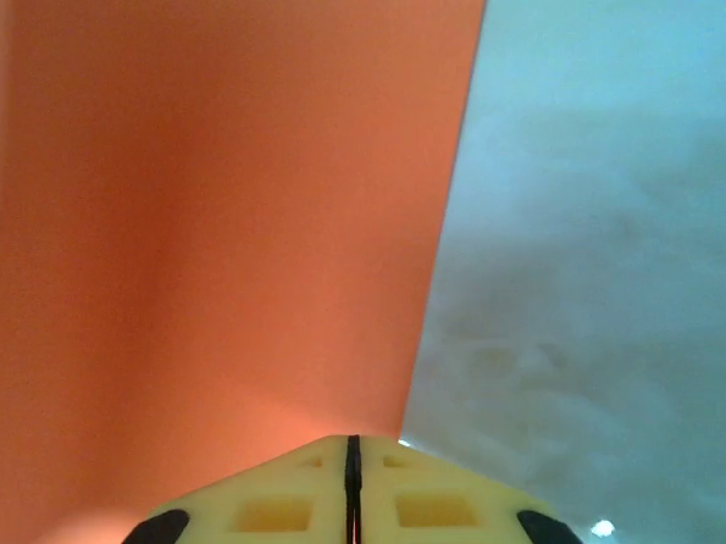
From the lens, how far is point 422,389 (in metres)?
0.101

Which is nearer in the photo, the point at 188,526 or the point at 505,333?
the point at 188,526

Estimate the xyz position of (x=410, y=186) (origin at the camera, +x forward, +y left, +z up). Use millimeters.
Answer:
(97, -9, 17)

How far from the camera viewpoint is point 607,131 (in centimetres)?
8.2

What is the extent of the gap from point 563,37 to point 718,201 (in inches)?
1.46

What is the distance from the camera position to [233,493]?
0.069m

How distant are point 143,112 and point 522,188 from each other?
87mm

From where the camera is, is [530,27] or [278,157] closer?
[530,27]

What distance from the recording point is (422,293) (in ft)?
0.323

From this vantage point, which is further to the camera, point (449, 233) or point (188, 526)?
point (449, 233)

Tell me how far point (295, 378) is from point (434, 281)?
1.57 inches

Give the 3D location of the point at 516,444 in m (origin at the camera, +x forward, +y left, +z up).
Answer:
(0.095, -0.030, -0.034)

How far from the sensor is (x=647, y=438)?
85 millimetres

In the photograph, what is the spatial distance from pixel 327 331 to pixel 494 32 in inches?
2.66

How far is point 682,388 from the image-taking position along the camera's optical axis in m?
0.082

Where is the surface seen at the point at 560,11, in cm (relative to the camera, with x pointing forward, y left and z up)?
(8.2, -3.4, 4.4)

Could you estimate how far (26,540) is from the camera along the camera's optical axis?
0.131m

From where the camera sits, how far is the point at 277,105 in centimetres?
10.3

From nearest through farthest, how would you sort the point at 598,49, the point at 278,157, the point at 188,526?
the point at 188,526 → the point at 598,49 → the point at 278,157

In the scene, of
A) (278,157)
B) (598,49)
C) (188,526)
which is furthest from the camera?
(278,157)

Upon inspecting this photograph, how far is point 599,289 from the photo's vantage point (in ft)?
0.280

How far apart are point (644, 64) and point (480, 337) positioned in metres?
0.054

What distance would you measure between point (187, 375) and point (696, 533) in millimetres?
109
